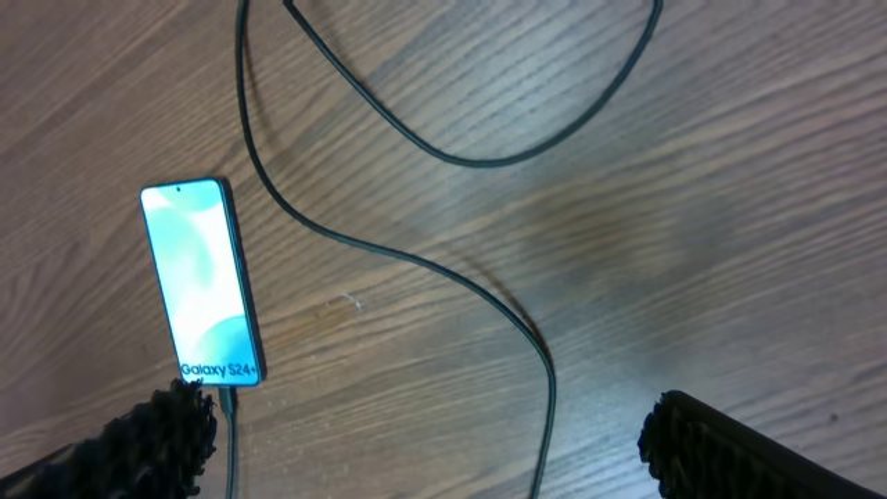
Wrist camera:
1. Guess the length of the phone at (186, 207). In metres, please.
0.16
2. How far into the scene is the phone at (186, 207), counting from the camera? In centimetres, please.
32
